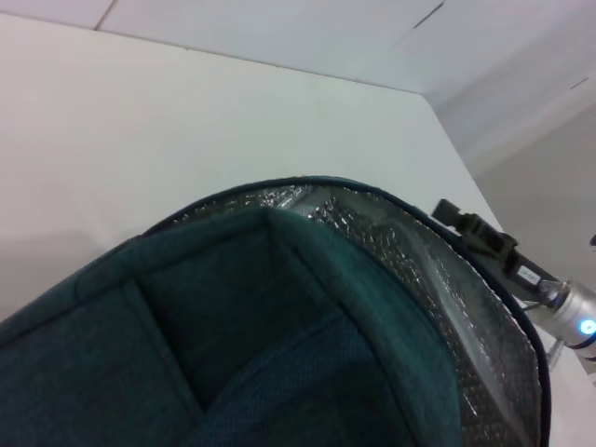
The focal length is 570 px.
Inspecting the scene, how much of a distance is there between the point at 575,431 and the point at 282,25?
0.607m

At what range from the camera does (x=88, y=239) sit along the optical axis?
370 mm

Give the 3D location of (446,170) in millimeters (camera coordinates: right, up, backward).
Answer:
(232, 84, -855)

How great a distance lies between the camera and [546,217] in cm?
170.0

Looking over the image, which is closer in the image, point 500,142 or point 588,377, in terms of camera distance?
point 588,377

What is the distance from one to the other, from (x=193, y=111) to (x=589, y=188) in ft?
4.757

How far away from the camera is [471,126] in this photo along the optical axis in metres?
1.225

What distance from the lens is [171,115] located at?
1.591 feet

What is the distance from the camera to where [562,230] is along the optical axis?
5.518ft

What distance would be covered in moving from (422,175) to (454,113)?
1.185ft

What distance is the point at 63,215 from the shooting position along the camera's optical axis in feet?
1.202

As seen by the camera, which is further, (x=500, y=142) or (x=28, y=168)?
(x=500, y=142)

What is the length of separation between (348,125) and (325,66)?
76 millimetres

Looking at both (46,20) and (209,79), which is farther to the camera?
(209,79)

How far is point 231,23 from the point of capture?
53.5 centimetres

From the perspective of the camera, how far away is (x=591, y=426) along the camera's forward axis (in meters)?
0.762

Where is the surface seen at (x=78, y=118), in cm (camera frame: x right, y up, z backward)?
(-15.4, 7.8, -41.3)

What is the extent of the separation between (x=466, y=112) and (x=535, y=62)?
15.3cm

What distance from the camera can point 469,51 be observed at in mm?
838

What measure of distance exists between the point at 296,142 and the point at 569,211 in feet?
4.357

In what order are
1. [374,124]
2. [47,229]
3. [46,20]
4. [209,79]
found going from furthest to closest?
[374,124], [209,79], [46,20], [47,229]

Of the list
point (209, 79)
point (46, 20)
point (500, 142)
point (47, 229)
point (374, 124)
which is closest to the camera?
point (47, 229)

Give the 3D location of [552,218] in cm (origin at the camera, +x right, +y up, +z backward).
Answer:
(76.8, 2.4, -169.0)
